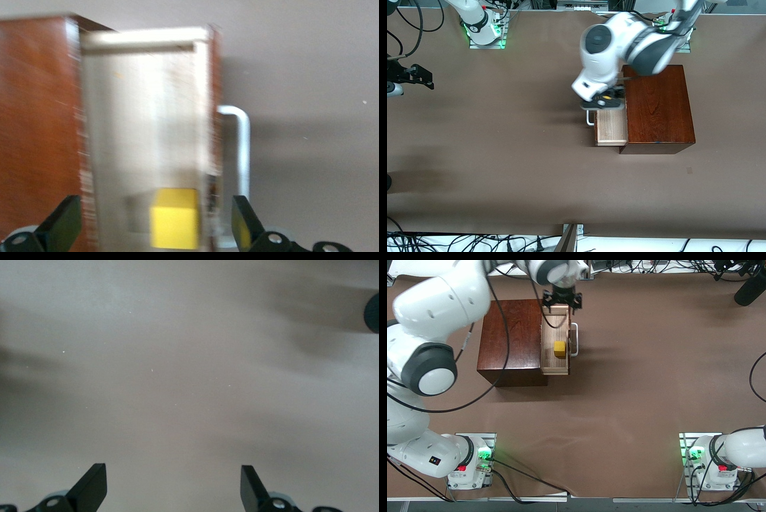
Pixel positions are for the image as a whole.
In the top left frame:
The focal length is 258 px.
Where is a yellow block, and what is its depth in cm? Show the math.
Pixel: (174, 218)
Edge pixels: (150, 219), (199, 219)
Size in the image = 199 - 150 = 49 px
Real size ≈ 5.1 cm
Distance = focal length × real size / size in the image = 258 × 5.1 / 49 = 26.9 cm
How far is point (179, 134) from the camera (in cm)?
30.8
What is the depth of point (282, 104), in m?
0.405
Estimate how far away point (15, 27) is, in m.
0.223
